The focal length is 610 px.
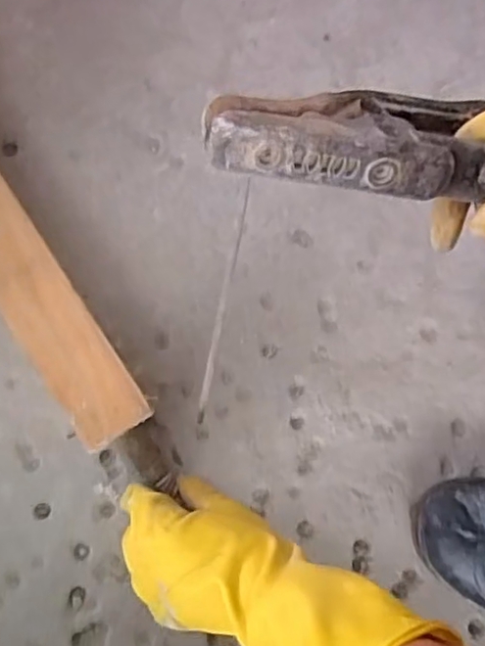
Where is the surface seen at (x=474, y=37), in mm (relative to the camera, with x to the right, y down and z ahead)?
(227, -280, 604)

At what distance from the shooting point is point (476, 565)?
1.664 feet

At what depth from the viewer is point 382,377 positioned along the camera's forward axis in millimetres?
548

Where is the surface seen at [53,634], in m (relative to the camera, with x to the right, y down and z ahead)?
(-0.152, 0.250, 0.481)

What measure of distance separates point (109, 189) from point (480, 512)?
41.7 cm

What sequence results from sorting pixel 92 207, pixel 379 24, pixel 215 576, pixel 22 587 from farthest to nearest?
pixel 379 24
pixel 92 207
pixel 22 587
pixel 215 576

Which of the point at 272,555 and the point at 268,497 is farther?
the point at 268,497

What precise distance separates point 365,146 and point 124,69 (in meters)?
0.30

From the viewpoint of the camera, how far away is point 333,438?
53.3cm

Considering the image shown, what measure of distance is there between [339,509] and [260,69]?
405mm

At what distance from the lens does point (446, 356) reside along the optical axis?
55.6 centimetres

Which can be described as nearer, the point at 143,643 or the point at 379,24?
the point at 143,643

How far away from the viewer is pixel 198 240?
541 mm

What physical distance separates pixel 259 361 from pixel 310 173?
0.778ft

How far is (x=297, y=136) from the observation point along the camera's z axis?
0.32m

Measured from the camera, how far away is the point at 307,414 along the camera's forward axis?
0.54 metres

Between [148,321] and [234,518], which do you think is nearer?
[234,518]

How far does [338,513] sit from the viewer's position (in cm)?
52.6

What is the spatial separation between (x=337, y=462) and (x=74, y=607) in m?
0.25

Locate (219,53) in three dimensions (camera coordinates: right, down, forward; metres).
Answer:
(-0.021, -0.249, 0.554)

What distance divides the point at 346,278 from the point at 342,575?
272 mm

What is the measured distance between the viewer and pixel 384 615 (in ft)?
1.10

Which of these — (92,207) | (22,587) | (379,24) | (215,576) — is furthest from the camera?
(379,24)
